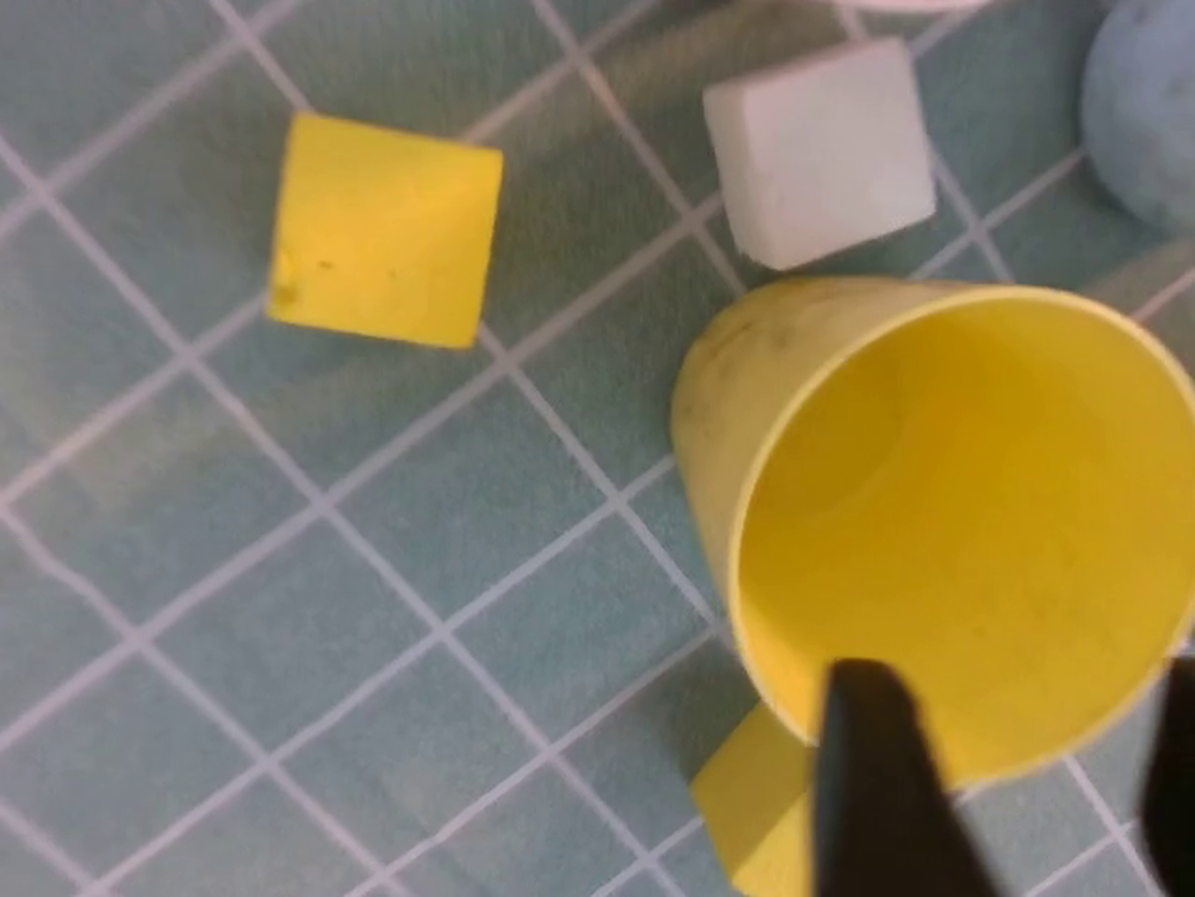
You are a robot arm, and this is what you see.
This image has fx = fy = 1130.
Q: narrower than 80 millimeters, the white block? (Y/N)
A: Y
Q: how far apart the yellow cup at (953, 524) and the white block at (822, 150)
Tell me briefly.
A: Around 76 millimeters.
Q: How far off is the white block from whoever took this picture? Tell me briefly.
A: Maybe 214 millimeters.
